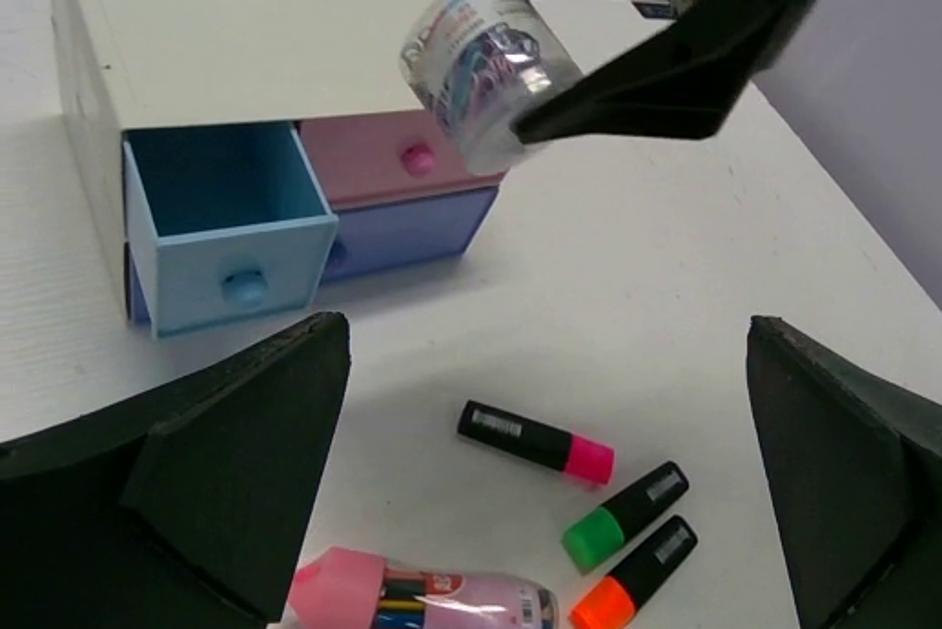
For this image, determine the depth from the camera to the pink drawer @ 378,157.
15.7 inches.
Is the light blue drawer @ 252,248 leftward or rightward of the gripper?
Left.
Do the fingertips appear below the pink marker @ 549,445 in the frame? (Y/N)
N.
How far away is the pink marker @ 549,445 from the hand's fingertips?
13.0 inches.
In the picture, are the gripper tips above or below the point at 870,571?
Above.
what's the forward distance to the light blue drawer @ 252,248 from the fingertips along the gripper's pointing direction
4.5 inches.
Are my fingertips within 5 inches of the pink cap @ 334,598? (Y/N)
N.
